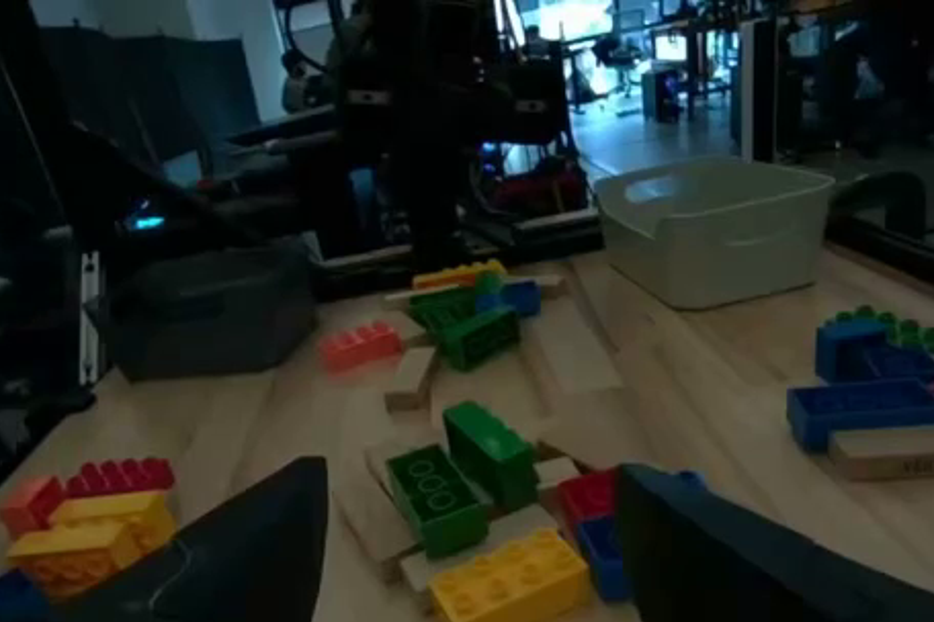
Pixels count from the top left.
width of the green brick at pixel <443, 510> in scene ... 3.4 cm
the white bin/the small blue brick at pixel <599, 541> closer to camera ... The small blue brick
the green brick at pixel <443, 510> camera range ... 30.9 cm
